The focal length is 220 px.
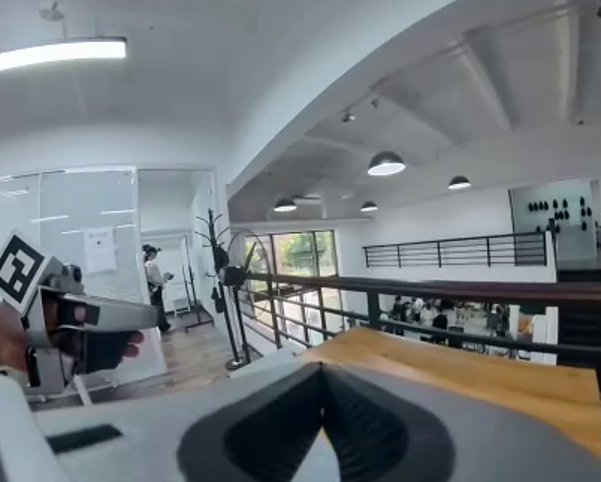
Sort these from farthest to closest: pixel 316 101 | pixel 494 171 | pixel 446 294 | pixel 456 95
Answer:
pixel 494 171 > pixel 456 95 > pixel 316 101 > pixel 446 294

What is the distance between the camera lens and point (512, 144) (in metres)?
3.974

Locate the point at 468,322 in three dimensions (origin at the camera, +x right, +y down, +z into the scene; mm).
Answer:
(5362, 2594, 5816)

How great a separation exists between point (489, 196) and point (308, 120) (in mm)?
5996

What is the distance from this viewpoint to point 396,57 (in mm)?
955

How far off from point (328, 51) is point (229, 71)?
1929mm

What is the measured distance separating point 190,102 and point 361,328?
130.93 inches

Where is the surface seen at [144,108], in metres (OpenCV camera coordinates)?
(-2.005, -1.682, 2.410)

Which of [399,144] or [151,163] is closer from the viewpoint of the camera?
[151,163]

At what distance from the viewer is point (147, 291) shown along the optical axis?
2.289 meters

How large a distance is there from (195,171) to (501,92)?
521.8cm

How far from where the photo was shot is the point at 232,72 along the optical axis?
254.5 centimetres

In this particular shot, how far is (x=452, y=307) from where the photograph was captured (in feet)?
20.658

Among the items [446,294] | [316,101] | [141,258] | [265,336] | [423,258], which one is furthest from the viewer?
[423,258]

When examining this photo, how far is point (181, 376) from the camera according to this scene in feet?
7.103

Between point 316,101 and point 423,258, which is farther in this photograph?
point 423,258

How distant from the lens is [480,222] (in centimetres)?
510.0

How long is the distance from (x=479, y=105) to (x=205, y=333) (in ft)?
21.650

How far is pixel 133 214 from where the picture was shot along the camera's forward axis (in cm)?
228.9

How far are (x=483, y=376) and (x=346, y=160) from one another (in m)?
6.118

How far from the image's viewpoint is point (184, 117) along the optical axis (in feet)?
8.734

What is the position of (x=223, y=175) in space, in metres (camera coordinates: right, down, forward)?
(-1.005, -0.846, 2.872)

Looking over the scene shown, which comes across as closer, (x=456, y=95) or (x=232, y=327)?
(x=232, y=327)
